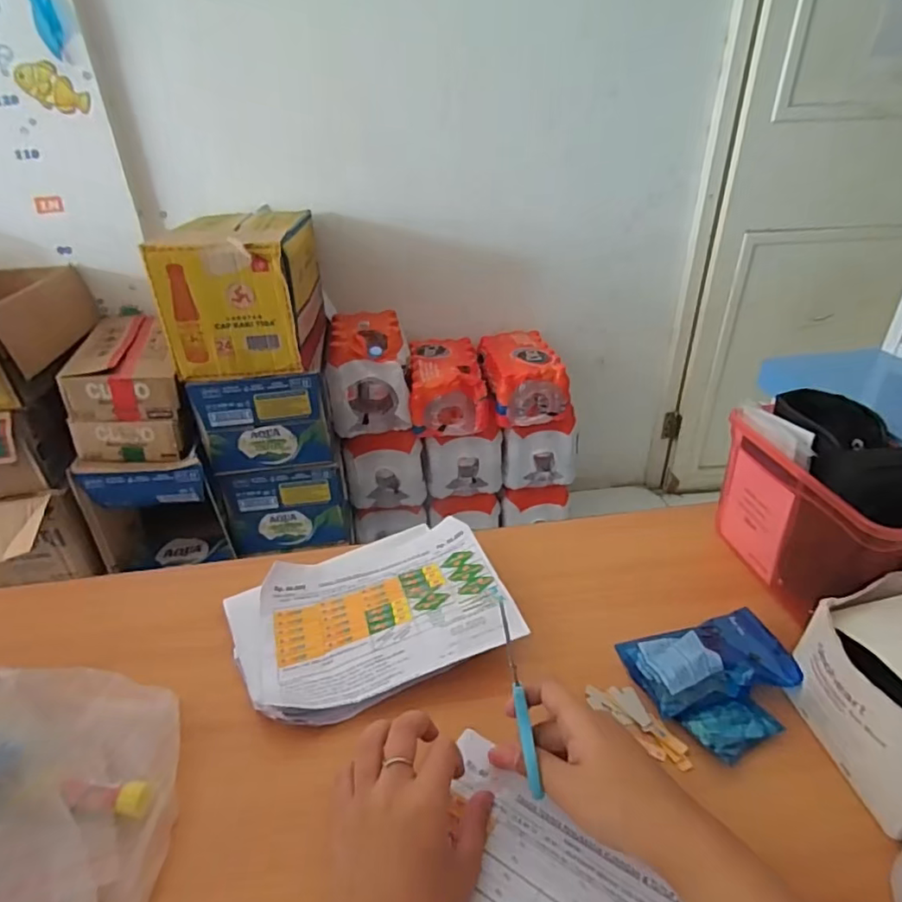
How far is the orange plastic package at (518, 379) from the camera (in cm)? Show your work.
Endpoints: (524, 331), (524, 427)
True span ~ 25.7 cm
Span in pixels = 427 - 331 = 96 px
Focal length ~ 550 px
Distance from the camera = focal length * true span / span in pixels = 550 * 25.7 / 96 = 147.2 cm
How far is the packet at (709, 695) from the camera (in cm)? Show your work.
Endpoints: (637, 639), (735, 763)
True span ~ 12.3 cm
Span in pixels = sqrt((735 - 637)**2 + (763 - 639)**2) = 158 px
Distance from the camera = focal length * true span / span in pixels = 550 * 12.3 / 158 = 42.8 cm
